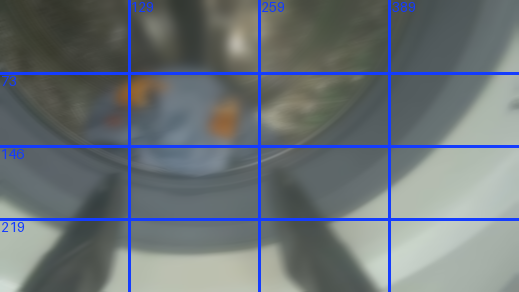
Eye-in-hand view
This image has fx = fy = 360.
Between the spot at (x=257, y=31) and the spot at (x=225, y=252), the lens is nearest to the spot at (x=225, y=252).
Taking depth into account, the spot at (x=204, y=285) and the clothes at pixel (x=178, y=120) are 13 centimetres apart.
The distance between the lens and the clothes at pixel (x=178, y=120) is 31 centimetres.
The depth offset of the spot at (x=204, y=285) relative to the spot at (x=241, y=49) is -24 centimetres.
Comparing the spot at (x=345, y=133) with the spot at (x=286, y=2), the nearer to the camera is the spot at (x=345, y=133).
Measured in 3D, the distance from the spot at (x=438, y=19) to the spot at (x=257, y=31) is 33 centimetres.
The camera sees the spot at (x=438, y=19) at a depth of 21 centimetres.
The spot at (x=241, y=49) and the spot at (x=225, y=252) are 33 centimetres apart.
